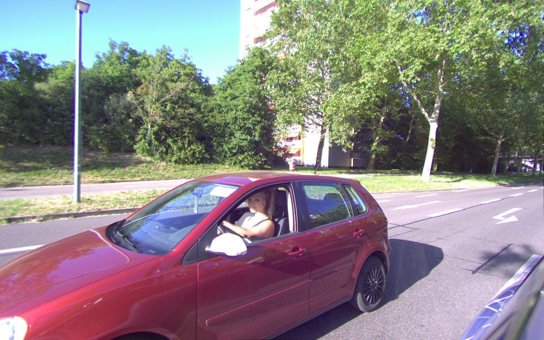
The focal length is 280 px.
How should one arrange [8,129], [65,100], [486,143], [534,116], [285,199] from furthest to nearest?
1. [486,143]
2. [534,116]
3. [65,100]
4. [8,129]
5. [285,199]

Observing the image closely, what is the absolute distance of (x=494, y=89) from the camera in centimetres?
2361

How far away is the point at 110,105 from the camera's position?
64.8 ft

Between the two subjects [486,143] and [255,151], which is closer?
[255,151]

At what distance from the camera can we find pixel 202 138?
25442 millimetres

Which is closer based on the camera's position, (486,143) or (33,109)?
(33,109)

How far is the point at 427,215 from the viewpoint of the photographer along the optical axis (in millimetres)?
9111

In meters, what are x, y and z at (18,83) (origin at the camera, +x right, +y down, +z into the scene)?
(-14.40, -4.61, 16.23)

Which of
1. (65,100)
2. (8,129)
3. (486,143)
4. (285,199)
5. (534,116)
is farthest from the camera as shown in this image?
(486,143)

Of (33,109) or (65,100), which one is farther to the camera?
(65,100)

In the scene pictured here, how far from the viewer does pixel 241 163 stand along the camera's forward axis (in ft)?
71.1

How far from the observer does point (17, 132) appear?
17.0 m

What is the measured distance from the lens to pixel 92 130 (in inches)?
723

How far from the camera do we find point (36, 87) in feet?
67.5

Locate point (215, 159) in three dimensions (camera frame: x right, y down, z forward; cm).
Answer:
(-406, -53, 2150)

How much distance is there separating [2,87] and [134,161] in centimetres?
787

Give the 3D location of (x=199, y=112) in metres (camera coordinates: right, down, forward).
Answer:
(-5.40, -4.11, 21.97)

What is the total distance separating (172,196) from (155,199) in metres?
0.19

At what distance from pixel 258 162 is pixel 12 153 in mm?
15122

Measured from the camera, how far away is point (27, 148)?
55.4 feet

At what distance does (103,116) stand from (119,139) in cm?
288

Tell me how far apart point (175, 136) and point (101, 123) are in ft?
15.9

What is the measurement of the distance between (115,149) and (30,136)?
4.62 metres
